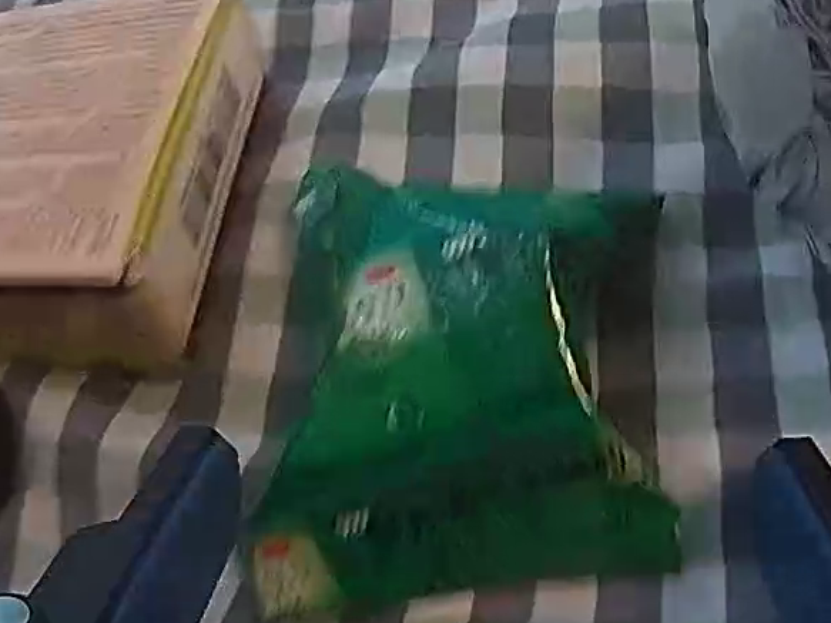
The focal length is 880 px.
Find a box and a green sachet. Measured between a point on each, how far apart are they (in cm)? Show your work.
Box: pixel (12, 186), depth ≈ 13.9 cm
Green sachet: pixel (446, 455), depth ≈ 11.4 cm
Offset in the image plane ≈ 8.7 cm
Depth offset = 13.9 - 11.4 = 2.5 cm
Distance = √(offset in the image plane² + depth offset²) = √(8.7² + 2.5²) = 9.1 cm
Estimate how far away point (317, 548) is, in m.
0.117
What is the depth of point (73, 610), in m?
0.071
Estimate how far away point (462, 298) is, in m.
0.119
